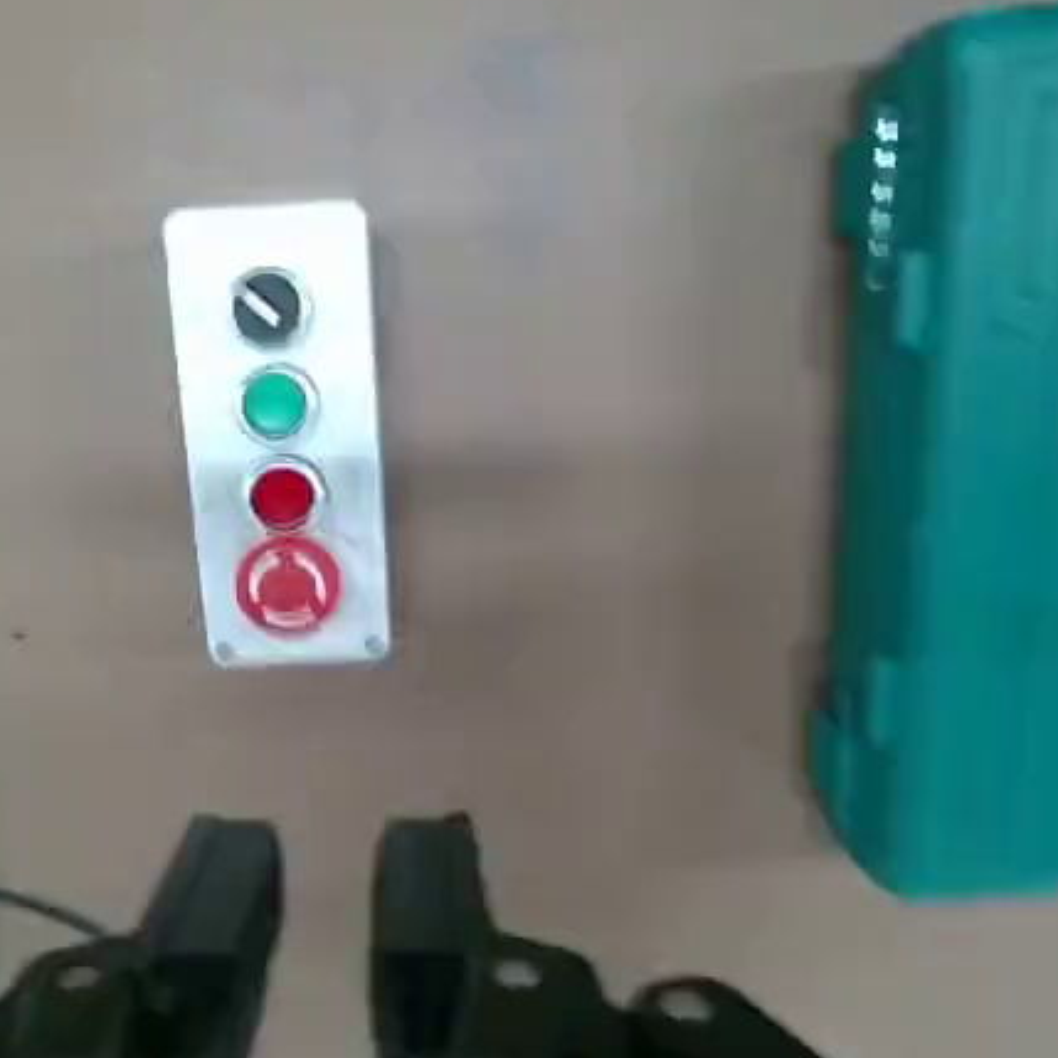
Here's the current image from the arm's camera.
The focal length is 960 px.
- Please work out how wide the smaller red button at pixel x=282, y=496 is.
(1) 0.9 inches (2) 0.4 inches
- 1
